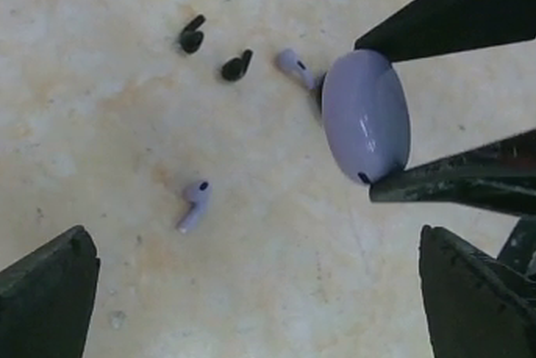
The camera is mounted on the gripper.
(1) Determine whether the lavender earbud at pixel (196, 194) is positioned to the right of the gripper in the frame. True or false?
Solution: false
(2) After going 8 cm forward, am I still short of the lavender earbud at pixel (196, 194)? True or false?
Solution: true
